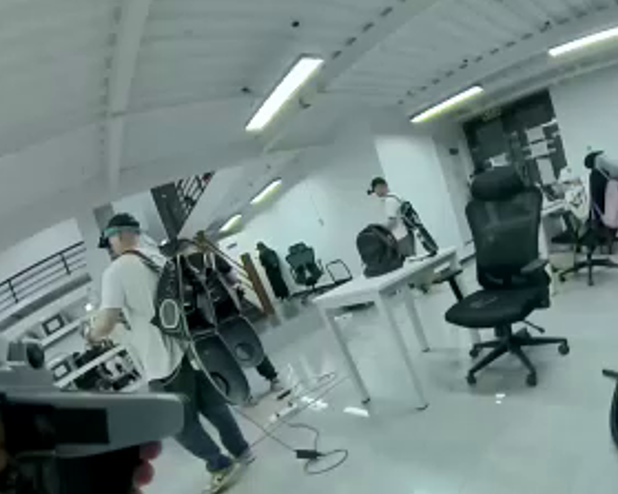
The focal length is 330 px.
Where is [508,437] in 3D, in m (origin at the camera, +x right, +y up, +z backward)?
(0.845, -0.809, -1.120)

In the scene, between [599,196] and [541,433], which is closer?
[541,433]

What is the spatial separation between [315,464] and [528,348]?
61.53 inches

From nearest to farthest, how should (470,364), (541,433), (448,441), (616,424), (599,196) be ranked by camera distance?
(616,424) → (541,433) → (448,441) → (470,364) → (599,196)

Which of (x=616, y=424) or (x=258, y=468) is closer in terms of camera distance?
(x=616, y=424)

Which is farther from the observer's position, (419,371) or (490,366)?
(419,371)

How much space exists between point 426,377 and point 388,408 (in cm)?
38.2

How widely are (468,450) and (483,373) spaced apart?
73.2 cm

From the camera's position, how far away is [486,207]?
2001 mm

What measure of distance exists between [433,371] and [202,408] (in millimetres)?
1567

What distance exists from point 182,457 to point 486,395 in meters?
2.558

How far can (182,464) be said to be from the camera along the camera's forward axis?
248.9 centimetres

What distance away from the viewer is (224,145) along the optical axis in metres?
4.811

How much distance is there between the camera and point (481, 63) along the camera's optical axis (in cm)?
432.2

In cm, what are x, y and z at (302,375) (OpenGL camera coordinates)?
(-11.1, -122.9, -322.2)

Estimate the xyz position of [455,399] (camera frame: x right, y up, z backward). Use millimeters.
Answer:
(801, -845, -1639)

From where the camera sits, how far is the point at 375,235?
209.1cm

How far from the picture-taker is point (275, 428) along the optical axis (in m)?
2.336

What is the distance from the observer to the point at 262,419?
260.1cm

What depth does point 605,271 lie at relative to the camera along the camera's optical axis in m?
2.569

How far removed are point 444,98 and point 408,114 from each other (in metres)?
0.872

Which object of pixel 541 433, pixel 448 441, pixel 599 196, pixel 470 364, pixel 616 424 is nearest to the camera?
pixel 616 424

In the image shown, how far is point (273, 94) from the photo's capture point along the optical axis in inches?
126.97
